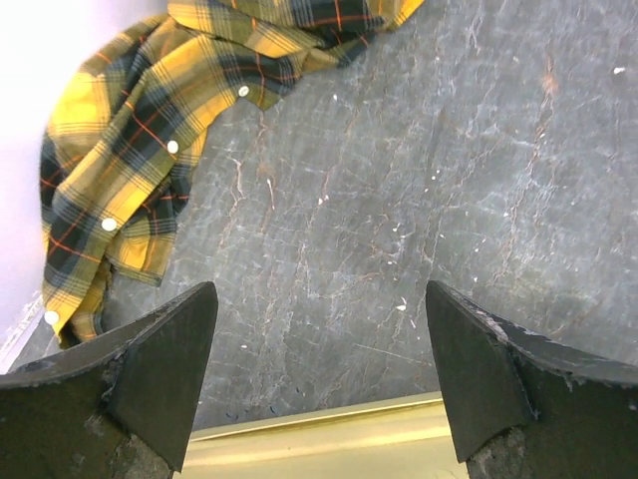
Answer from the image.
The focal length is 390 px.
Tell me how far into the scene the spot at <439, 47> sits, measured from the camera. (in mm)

About 383 mm from the camera.

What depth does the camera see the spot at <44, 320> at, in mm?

443 mm.

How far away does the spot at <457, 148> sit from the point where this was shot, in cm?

The depth is 36.5 cm.

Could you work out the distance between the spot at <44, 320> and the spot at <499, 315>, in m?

The distance is about 0.488 m.

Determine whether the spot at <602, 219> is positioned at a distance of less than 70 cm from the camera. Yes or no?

Yes

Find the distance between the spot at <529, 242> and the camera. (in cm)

The spot at <529, 242> sits about 33.9 cm away.

